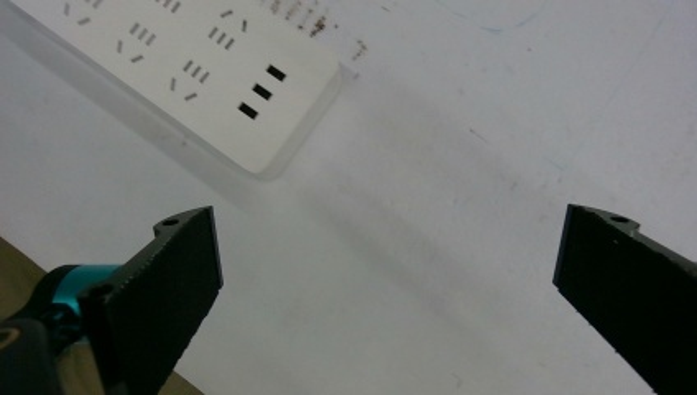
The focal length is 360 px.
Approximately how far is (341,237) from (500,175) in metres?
0.111

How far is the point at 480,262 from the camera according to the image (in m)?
0.226

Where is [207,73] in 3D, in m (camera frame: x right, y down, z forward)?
(-0.084, -0.074, 0.212)

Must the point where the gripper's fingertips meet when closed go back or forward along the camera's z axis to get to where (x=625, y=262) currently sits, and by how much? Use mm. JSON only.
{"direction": "back", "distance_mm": 36}

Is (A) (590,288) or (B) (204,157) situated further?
(B) (204,157)

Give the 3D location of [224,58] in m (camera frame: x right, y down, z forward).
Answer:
(-0.074, -0.083, 0.213)

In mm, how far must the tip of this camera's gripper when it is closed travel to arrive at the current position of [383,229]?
119

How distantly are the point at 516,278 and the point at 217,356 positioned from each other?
7.70 inches

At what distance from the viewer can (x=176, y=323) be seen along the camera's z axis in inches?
3.07

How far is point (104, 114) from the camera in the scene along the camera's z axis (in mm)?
241

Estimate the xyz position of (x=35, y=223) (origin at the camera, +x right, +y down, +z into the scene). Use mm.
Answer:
(-208, 17, 236)

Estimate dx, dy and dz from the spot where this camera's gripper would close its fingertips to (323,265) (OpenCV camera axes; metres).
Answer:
(-0.025, 0.037, 0.117)

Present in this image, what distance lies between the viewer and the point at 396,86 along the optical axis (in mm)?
238

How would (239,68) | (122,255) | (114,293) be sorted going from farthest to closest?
1. (122,255)
2. (239,68)
3. (114,293)

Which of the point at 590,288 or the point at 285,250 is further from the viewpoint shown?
the point at 285,250

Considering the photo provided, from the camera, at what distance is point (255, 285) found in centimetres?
22.9

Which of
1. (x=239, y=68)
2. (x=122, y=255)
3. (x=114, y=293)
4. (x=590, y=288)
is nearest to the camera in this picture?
(x=114, y=293)

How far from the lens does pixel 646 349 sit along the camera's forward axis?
71 millimetres

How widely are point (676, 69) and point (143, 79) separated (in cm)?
33.9

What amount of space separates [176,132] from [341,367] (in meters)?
0.187

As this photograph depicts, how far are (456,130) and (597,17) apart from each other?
124 mm

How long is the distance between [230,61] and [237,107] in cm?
2.9

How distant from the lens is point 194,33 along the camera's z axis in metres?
0.215

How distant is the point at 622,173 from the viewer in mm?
228

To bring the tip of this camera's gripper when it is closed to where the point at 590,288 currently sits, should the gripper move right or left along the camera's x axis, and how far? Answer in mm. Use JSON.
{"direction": "right", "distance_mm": 50}

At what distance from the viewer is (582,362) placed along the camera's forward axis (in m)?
0.219

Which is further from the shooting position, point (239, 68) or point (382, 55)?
point (382, 55)
